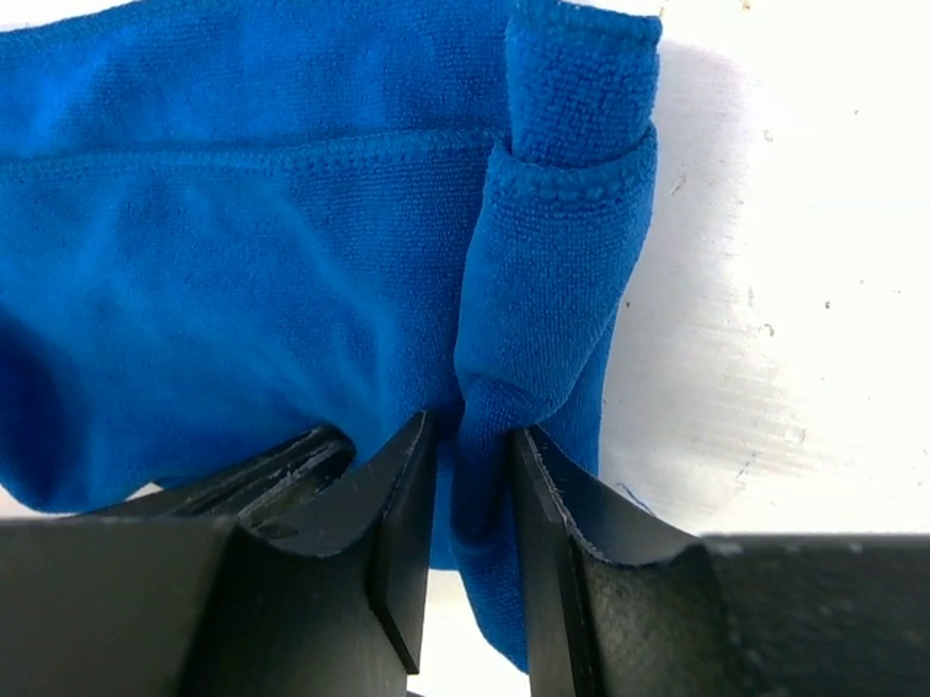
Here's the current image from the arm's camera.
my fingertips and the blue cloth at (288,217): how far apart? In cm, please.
It's 7.0 centimetres.
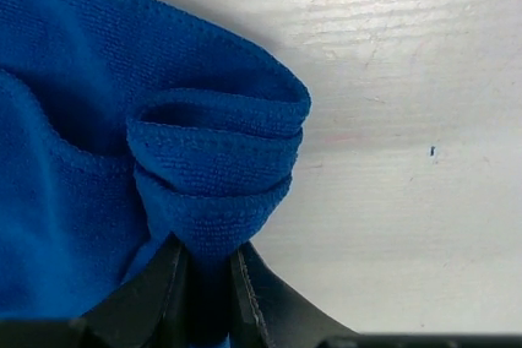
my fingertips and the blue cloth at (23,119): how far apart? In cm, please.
It's 7.3 centimetres.
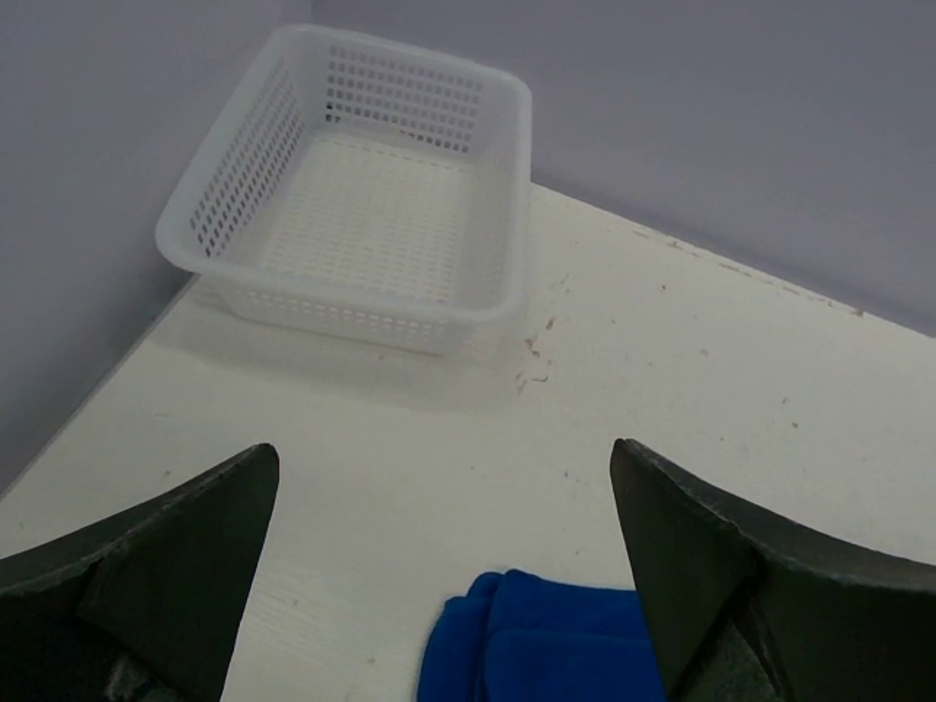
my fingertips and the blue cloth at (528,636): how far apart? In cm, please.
It's 28.5 centimetres.
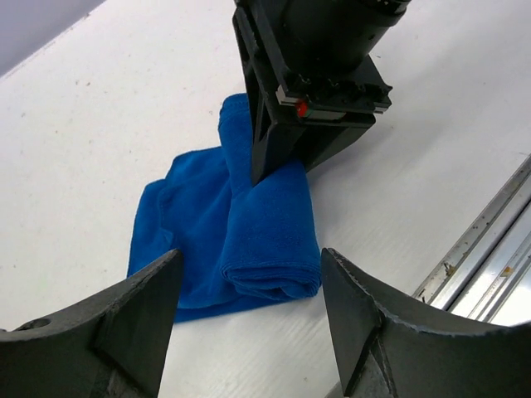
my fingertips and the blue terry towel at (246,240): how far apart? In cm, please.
It's 5.8 centimetres.
